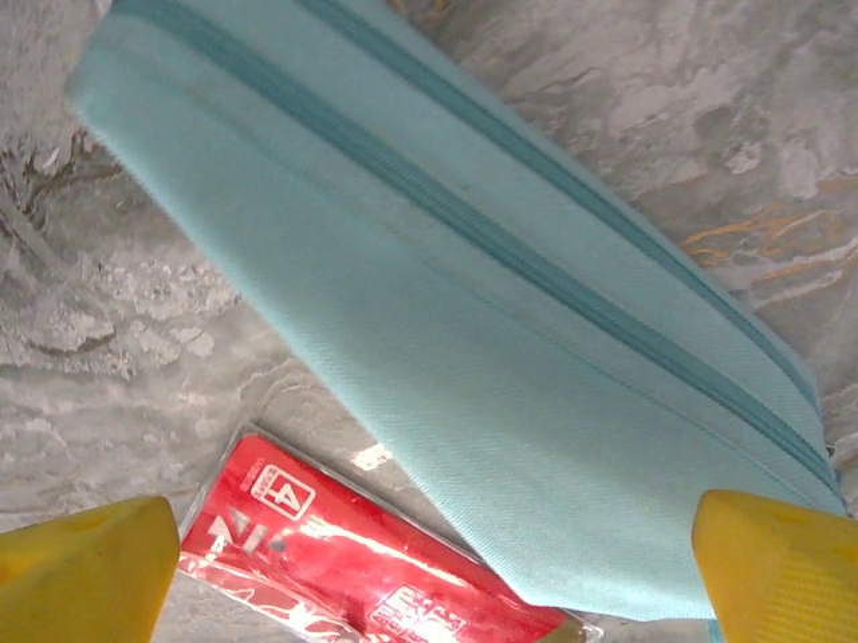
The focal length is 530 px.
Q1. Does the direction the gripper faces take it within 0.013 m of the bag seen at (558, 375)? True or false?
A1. false

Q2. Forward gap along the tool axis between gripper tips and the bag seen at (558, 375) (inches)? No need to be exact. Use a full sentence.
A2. To be level with the bag seen at (558, 375), the gripper must still advance 1 in.

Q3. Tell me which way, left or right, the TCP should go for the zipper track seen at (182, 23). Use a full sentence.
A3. Horizontally, the zipper track seen at (182, 23) is offset from the gripper to the left.

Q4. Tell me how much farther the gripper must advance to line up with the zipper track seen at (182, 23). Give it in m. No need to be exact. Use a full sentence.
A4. Looking down the gripper's axis, the fingertips are behind the zipper track seen at (182, 23) by 0.06 m.

